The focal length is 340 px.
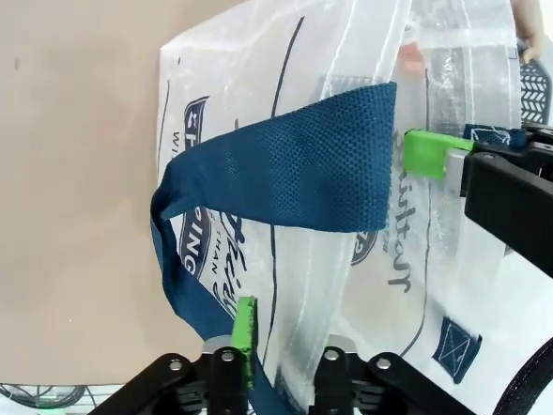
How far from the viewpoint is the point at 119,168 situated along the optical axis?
0.333m

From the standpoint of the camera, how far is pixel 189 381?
86 mm

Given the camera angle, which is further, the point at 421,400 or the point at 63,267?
the point at 63,267

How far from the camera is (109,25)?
0.286m

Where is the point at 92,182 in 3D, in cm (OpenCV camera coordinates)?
(-19.5, -2.9, 32.3)

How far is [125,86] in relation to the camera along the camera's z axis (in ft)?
1.027

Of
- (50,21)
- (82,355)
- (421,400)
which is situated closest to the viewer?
(421,400)

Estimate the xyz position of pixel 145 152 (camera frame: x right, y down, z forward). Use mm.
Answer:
(-139, -60, 341)

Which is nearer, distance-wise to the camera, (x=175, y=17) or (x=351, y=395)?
(x=351, y=395)

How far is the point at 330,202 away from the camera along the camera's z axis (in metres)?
0.097

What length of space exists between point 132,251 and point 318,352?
316mm

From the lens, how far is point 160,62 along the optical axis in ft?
1.036

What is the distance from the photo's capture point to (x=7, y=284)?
0.297 m

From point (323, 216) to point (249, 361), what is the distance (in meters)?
0.049

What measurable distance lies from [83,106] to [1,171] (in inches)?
4.49

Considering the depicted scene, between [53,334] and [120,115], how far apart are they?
0.901 ft

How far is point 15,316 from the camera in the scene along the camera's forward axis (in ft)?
1.011

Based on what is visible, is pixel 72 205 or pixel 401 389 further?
pixel 72 205

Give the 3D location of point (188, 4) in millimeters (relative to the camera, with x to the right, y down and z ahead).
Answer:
(-96, -220, 313)

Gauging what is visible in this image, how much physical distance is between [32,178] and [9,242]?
0.078 metres

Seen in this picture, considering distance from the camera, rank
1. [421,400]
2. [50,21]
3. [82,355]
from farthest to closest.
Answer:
[82,355] > [50,21] > [421,400]

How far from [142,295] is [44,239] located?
0.135 m

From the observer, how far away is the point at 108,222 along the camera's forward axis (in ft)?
1.119
